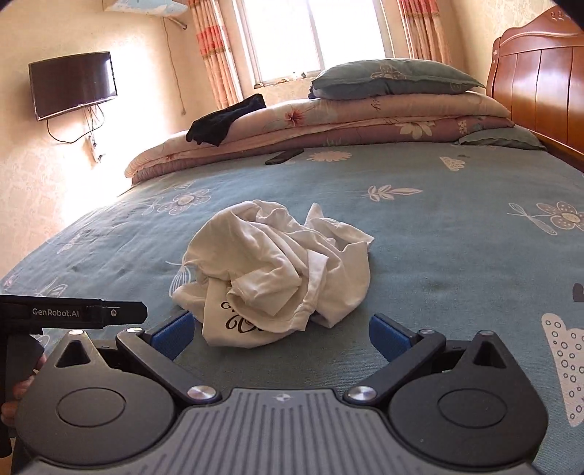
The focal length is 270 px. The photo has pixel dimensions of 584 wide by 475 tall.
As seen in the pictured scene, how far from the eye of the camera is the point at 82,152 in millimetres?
1453

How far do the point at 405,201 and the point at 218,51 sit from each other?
269.9 cm

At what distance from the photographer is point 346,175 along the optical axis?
648 mm

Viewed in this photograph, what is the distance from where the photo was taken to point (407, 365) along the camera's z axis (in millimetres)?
67

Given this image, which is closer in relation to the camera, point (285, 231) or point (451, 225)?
point (285, 231)

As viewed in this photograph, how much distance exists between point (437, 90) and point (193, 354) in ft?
3.742

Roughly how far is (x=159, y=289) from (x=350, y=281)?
0.282m

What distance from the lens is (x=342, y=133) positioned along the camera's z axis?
0.977 m

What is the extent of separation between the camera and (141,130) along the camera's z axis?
76.41 inches

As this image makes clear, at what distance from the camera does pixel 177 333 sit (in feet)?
0.362

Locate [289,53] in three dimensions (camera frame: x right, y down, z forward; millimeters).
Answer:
(57, -1993, 2216)

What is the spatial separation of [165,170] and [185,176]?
314 mm

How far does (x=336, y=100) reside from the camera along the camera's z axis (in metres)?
0.937

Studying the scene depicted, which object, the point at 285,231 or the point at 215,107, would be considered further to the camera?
the point at 215,107

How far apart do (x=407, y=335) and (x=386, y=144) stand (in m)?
0.970

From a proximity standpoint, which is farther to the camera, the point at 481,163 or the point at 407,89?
the point at 407,89

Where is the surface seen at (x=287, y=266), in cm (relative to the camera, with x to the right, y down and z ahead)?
(0.3, 1.4, 25.9)

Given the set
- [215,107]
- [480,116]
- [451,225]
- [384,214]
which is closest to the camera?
[451,225]

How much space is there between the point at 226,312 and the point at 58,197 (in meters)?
1.822

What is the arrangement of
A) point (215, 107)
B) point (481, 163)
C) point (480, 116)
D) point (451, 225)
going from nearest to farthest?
point (451, 225) → point (481, 163) → point (480, 116) → point (215, 107)

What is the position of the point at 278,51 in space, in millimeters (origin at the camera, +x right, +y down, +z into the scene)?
(-50, -2034, 2237)

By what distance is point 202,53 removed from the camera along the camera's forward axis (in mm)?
2199

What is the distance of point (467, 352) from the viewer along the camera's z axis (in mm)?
66
